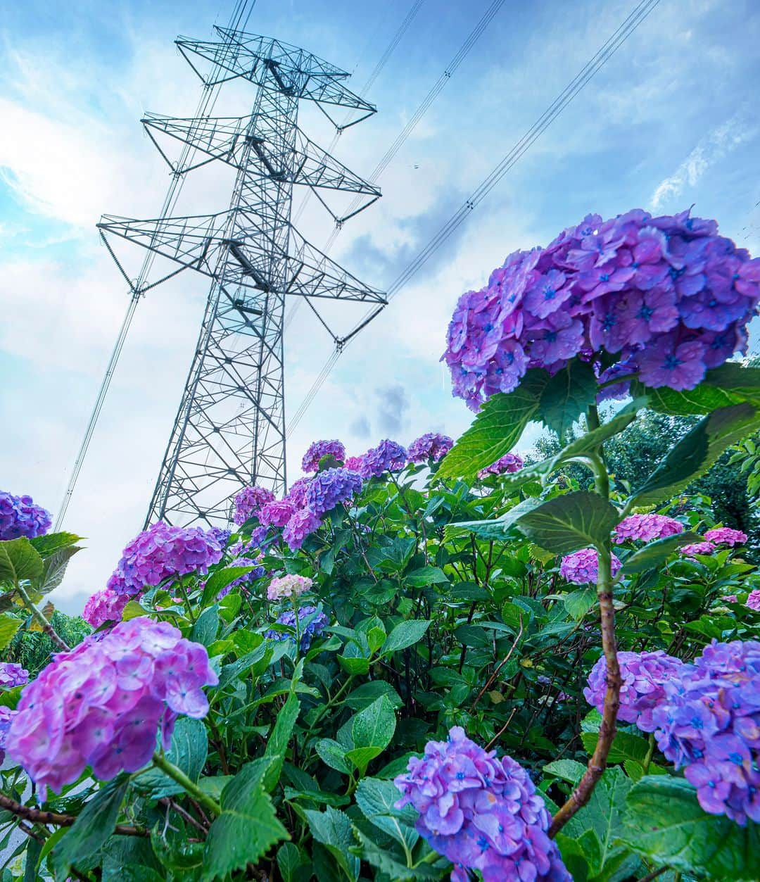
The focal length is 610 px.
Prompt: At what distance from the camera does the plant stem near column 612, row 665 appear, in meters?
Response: 0.402 m.

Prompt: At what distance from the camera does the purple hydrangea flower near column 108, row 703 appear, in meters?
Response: 0.355 m.

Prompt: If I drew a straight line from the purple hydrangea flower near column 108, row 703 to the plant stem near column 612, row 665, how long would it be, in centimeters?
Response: 31.6 cm.

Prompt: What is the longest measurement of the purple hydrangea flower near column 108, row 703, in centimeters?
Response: 13.2 cm.

